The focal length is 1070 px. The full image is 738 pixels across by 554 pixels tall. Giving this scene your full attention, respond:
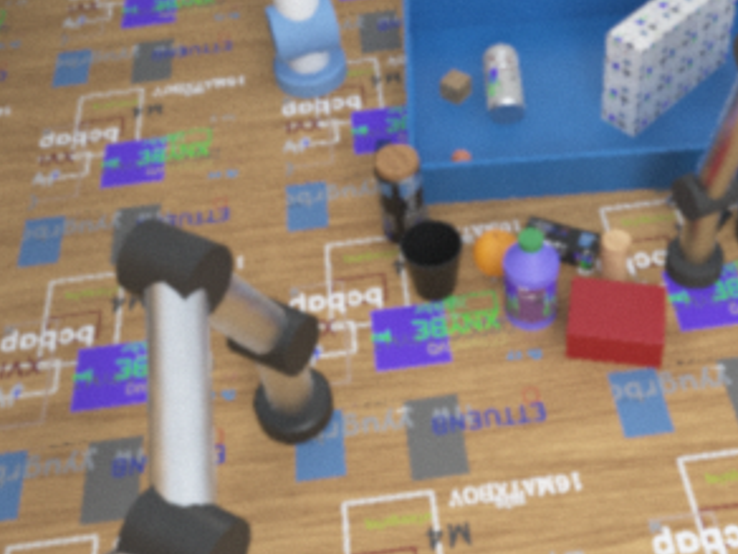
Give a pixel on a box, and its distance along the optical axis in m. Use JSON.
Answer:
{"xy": [668, 46], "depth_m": 1.482}

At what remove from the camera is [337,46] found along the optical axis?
1.653 metres

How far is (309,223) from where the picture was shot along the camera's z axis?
5.022ft

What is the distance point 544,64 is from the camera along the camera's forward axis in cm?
168.3

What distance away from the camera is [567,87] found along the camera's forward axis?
64.76 inches

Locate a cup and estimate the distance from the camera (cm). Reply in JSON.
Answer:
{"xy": [430, 251], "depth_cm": 143.3}

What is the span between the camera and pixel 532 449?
50.27 inches

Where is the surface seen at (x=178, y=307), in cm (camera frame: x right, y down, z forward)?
(-16.5, 2.5, 94.3)

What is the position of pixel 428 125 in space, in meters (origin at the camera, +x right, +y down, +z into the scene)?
(0.091, -0.232, 1.625)

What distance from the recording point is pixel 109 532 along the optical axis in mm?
1272

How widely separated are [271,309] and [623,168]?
58.9 cm

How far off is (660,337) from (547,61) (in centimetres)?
57.9

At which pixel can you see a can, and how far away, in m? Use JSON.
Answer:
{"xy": [504, 84], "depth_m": 1.586}

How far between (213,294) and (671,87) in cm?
87.3

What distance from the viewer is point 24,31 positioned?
6.181 ft

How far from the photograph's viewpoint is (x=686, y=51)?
153.0cm
